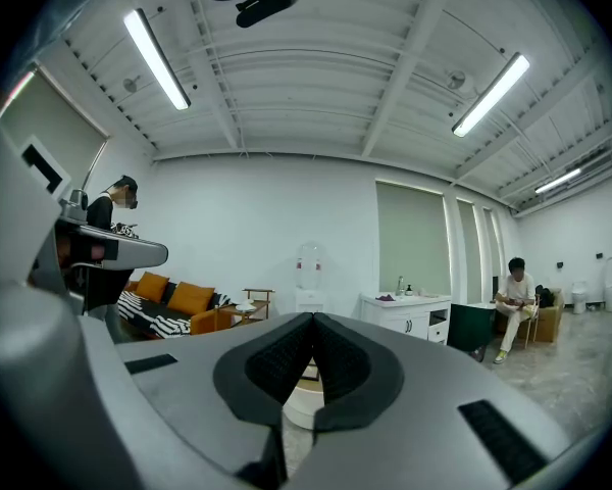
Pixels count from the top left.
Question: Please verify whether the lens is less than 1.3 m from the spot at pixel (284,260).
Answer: No.

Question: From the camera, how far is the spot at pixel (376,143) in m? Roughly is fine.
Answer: 1.8 m.

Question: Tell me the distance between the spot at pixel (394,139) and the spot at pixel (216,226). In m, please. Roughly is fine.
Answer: 2.7 m.

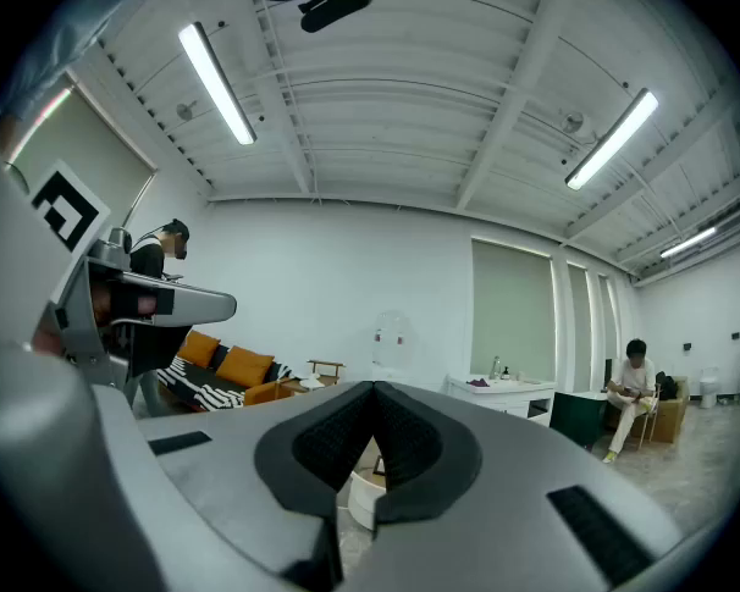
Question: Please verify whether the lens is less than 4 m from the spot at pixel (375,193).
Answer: Yes.

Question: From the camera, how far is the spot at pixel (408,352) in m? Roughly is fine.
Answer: 1.8 m.

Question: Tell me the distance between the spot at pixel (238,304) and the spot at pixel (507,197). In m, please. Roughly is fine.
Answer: 3.5 m.

